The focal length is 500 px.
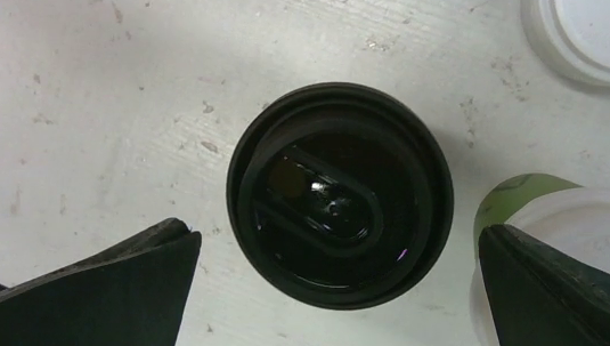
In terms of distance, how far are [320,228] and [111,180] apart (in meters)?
0.21

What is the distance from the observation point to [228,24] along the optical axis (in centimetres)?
29.8

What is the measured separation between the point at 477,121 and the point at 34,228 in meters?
0.30

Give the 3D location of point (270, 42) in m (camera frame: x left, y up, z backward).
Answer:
(0.020, 0.077, -0.295)

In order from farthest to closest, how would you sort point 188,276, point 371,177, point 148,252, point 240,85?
point 240,85 > point 371,177 > point 188,276 > point 148,252

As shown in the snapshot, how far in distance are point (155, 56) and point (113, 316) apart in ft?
0.79

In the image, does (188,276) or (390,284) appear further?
(390,284)

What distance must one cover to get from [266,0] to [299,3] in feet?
0.07

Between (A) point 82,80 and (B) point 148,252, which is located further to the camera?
(A) point 82,80

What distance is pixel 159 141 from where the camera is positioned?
0.32 m

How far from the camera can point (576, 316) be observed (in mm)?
83

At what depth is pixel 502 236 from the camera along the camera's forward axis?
4.86 inches

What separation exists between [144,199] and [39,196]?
77mm

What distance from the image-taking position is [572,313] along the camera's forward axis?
0.08 metres

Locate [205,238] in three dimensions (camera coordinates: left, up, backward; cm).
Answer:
(6.4, -4.2, -33.0)

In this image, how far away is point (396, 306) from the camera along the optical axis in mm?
313

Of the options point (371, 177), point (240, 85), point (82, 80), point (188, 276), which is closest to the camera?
point (188, 276)

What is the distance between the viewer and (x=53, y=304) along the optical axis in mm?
84

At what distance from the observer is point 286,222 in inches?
7.11

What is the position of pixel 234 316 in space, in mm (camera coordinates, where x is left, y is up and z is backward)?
(47, -96, -338)

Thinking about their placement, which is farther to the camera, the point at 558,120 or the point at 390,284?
the point at 558,120

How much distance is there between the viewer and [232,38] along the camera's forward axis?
29.9 cm

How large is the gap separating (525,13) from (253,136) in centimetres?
16.7
